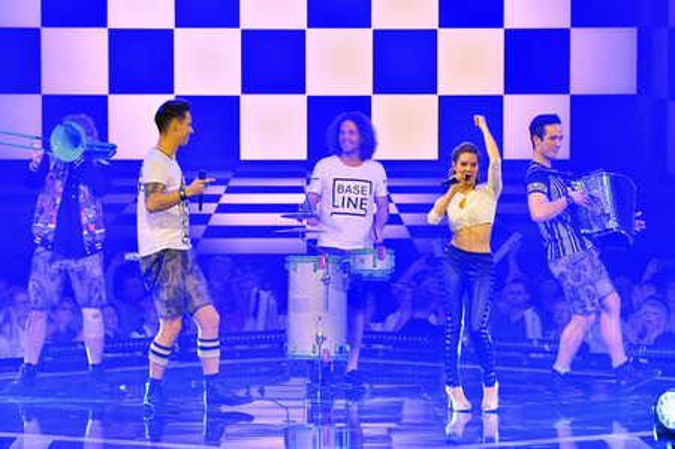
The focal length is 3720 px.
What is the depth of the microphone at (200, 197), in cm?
2230.0
